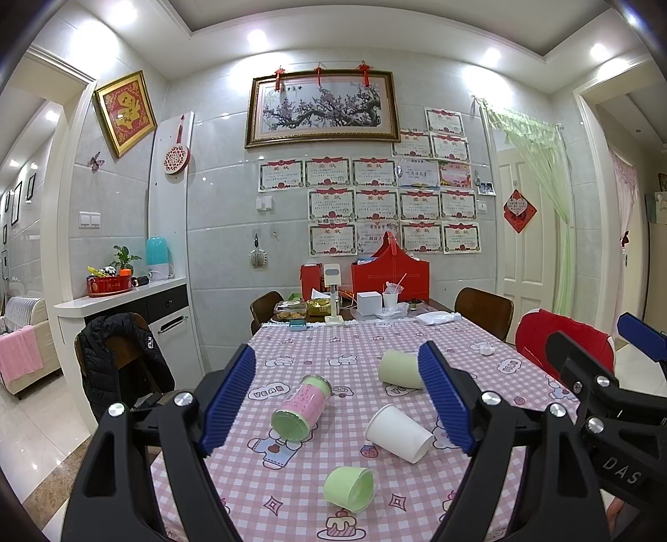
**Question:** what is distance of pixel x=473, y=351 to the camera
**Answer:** Approx. 0.65 metres.

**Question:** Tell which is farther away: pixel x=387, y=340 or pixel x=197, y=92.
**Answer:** Pixel x=197, y=92.

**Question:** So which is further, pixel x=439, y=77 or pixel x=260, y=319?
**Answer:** Pixel x=439, y=77.

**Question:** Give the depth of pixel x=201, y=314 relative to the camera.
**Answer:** Approx. 1.53 metres.

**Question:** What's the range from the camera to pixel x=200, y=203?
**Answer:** Approx. 1.44 metres.

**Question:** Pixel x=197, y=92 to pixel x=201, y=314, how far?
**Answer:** Approx. 1.64 metres.

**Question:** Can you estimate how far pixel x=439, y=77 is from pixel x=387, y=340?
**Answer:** Approx. 1.83 metres.

